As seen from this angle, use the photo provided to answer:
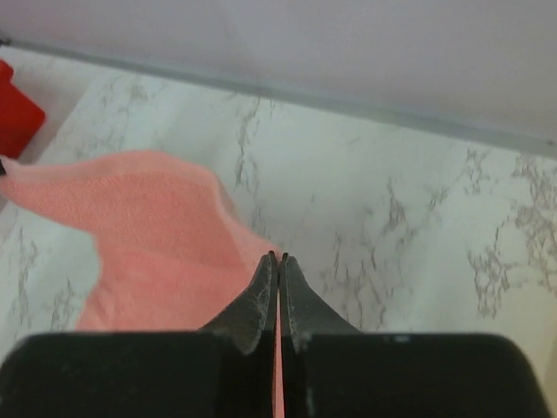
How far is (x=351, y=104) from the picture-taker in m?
0.359

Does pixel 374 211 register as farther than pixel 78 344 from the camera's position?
Yes

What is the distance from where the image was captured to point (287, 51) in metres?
0.342

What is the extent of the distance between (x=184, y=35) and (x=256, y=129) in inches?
5.05

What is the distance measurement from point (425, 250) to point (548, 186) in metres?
0.105

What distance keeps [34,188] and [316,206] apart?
8.08 inches

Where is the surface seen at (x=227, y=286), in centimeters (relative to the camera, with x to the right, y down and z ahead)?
(-4.1, 6.3, 30.0)

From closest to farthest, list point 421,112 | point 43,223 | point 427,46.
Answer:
point 427,46 < point 421,112 < point 43,223

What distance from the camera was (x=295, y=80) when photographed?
37.6 cm

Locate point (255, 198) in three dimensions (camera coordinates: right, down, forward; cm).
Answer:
(-2.1, -1.0, 34.0)

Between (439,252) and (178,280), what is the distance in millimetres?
214

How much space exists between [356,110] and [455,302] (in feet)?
0.636

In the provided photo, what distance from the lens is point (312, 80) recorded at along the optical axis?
364 mm

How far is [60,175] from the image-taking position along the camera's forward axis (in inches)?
9.17

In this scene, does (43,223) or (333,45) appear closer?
(333,45)

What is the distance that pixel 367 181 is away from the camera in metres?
0.316

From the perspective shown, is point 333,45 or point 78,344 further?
point 333,45

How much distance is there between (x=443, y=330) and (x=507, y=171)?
0.137 meters

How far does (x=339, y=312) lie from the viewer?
0.905ft

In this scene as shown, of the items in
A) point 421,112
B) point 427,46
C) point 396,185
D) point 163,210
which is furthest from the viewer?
point 421,112

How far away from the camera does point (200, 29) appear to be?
1.213ft

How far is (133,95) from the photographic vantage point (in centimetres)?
44.8

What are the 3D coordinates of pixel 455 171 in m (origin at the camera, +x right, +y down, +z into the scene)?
(0.145, -0.031, 0.299)
